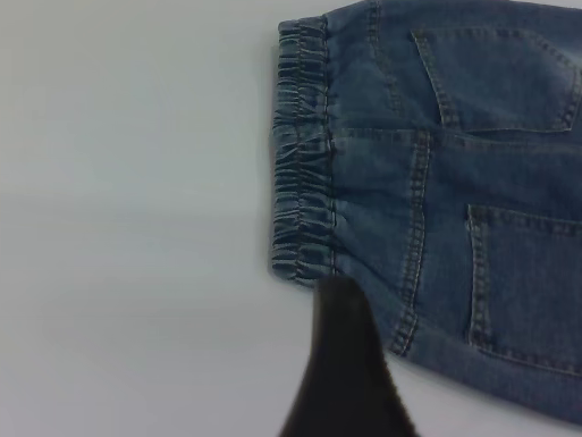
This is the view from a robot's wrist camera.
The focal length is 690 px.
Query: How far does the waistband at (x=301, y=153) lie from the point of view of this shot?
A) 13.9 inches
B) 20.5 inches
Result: B) 20.5 inches
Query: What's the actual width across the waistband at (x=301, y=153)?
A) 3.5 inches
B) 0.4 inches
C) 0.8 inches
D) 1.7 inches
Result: D) 1.7 inches
